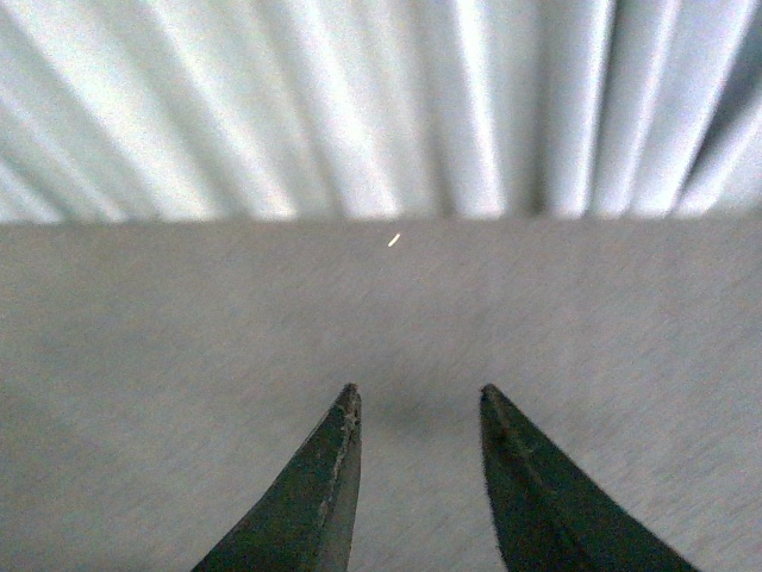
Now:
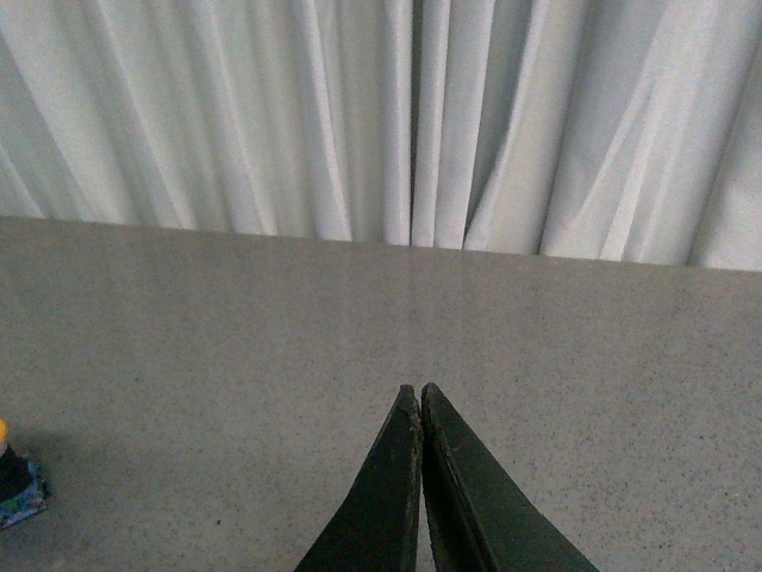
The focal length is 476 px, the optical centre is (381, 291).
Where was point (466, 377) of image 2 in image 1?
out of view
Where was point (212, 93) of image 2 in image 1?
[296, 42]
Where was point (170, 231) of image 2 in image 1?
[267, 221]
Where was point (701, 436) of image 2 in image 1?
out of view
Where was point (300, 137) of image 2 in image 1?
[426, 83]
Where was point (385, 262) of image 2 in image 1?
[563, 248]
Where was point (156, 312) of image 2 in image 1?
[286, 366]
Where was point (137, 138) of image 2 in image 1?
[206, 118]
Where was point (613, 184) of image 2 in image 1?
out of view
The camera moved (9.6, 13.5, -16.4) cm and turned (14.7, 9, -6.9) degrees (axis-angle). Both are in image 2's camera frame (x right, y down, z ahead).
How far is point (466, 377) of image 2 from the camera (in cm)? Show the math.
Same point in image 1: out of view, so can't triangulate
Depth ≈ 44.6 cm
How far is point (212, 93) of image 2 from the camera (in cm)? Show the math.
Same point in image 1: (296, 42)
Lens distortion: small
With the camera's turn undone = (296, 42) rotated by (-14.7, -9, 6.9) degrees = (250, 164)
Parallax in y = 164 - 93 = 71 px
Pixels from centre = 164 - 291 = -127 px
Depth = (focal length · move down - pixels from centre · move ahead) / parallax = (476 · 13.5 - (-127) · (-16.4)) / 71 = (6426 - 2082.8) / 71 = 4343.2 / 71 = 61.2 cm
